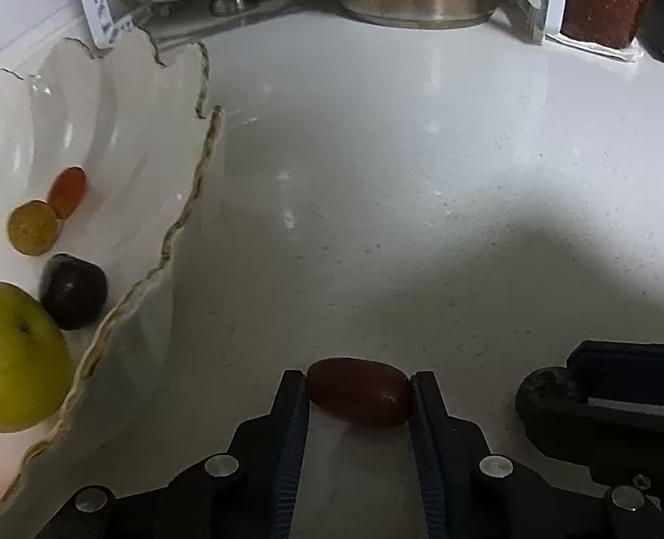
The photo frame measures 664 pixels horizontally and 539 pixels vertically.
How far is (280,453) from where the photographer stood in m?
0.086

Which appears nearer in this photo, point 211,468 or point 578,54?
point 211,468

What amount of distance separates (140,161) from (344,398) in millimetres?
138

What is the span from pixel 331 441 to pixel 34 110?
0.785 feet

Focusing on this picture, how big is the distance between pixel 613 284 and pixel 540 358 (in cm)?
5.1

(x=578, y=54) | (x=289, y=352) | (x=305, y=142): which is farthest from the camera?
(x=578, y=54)

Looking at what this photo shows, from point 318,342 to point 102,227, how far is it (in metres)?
0.113

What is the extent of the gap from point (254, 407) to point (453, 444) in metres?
0.071

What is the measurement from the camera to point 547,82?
25.6 cm

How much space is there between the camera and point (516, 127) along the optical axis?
221 mm

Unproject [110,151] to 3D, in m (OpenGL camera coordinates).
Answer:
(-0.112, 0.059, -0.196)

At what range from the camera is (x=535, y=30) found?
299mm

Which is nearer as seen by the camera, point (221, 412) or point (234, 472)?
point (234, 472)

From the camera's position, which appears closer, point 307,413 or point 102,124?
point 307,413

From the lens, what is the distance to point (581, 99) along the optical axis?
0.243 metres

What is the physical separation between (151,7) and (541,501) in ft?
1.671

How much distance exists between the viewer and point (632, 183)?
0.617 feet

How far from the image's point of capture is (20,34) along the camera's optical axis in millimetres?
289

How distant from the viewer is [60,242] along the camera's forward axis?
180mm

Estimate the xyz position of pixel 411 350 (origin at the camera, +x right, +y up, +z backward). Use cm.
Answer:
(2.6, -2.7, -14.3)

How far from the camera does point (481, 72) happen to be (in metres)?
0.266

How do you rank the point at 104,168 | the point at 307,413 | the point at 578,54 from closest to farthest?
the point at 307,413 < the point at 104,168 < the point at 578,54

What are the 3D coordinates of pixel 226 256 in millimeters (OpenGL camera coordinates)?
(-43, 5, -176)
